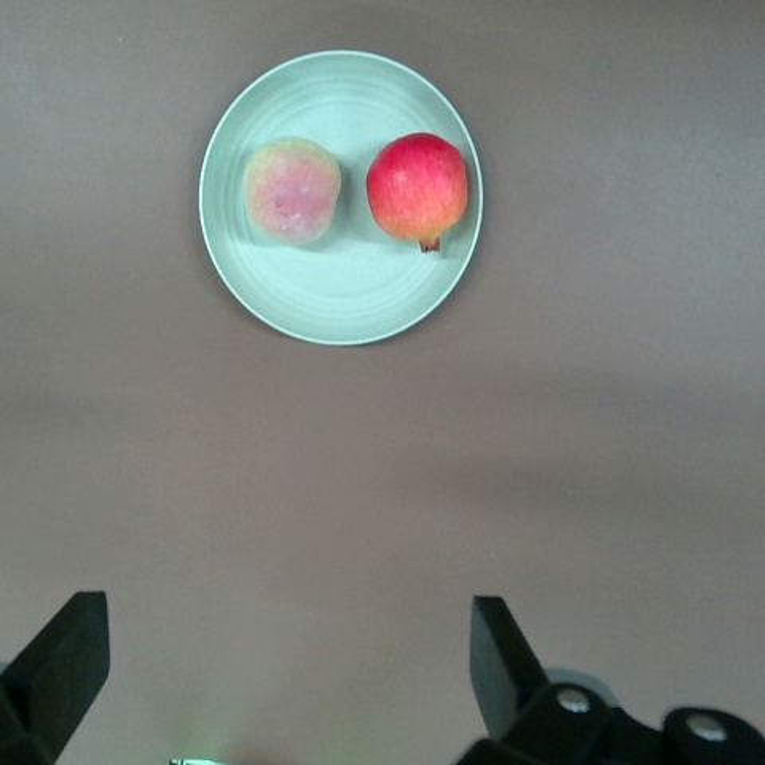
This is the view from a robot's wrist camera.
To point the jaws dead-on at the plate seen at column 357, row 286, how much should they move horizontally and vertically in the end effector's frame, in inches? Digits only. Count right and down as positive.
[1.3, -4.0]

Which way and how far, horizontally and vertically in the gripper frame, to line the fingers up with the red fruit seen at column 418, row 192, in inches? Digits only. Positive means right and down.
[2.8, -6.4]

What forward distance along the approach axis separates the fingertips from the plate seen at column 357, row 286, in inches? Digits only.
14.7

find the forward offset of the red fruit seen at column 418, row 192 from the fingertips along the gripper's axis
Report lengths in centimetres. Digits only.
29.2

